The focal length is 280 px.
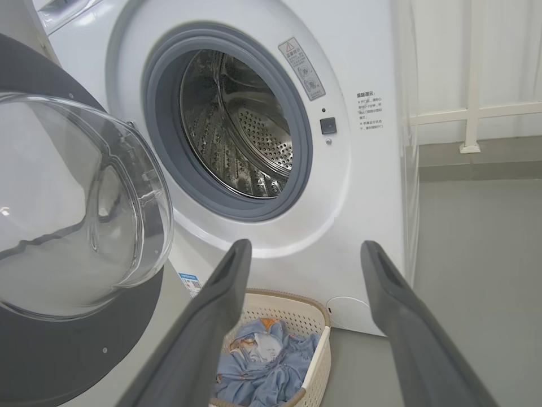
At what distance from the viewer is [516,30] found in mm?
793

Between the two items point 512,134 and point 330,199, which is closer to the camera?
point 330,199

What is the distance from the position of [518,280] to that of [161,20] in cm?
84.4

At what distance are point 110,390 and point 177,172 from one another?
51.9 cm

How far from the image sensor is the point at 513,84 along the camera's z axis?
0.867 metres

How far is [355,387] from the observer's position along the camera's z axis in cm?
49.2

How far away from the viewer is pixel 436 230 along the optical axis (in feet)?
2.576

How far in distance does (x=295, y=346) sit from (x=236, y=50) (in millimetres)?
517

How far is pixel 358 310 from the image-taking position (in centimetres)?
52.2

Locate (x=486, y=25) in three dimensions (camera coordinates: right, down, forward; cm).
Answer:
(69.6, -57.9, 82.3)

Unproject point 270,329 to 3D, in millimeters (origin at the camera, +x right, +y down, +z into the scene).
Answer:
(-2, 256, 566)

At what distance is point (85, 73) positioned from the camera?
0.514 m

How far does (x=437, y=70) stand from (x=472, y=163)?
35.6 centimetres

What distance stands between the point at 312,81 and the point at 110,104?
38.5 centimetres

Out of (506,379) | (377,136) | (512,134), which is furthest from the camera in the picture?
(512,134)

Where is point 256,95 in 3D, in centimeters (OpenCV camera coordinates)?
(-4.0, -27.7, 72.4)

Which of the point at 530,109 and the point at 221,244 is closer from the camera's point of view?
the point at 221,244

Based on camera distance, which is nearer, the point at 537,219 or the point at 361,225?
the point at 361,225

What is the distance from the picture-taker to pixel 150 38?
432 millimetres

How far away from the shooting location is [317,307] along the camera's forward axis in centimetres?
51.3

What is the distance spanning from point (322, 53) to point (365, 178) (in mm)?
168

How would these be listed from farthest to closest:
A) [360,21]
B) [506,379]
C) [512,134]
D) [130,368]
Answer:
1. [512,134]
2. [130,368]
3. [506,379]
4. [360,21]

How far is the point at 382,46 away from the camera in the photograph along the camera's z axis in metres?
0.287
